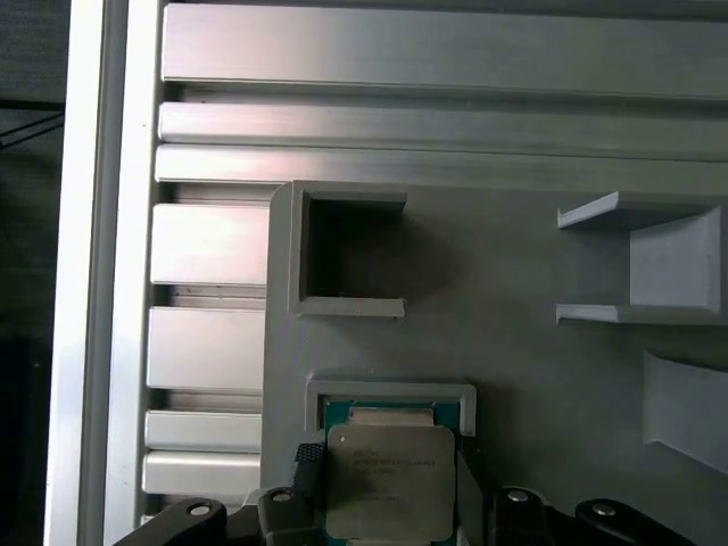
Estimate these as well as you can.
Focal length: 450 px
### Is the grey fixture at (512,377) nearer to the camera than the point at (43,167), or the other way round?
grey fixture at (512,377)

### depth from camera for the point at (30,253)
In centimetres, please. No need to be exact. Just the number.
103

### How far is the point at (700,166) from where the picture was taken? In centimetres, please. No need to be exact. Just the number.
18

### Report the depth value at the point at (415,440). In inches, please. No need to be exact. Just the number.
6

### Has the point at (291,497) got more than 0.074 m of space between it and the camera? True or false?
true

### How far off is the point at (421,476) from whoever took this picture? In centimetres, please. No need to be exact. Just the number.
15

